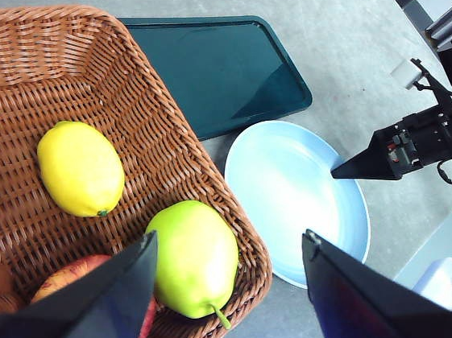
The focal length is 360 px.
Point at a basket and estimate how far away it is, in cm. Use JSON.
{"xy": [209, 180], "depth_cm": 31.3}
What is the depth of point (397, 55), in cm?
75.1
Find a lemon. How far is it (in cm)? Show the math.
Pixel: (80, 169)
Opposite edges: (44, 134), (116, 205)
Apparent size = √((116 − 44)² + (205 − 134)²) = 101 px
True size ≈ 7.3 cm
Distance = focal length × true size / apparent size = 360 × 7.3 / 101 = 26.0 cm
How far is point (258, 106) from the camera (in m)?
0.47
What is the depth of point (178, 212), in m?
0.27
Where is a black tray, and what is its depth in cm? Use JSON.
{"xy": [209, 72], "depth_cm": 44.7}
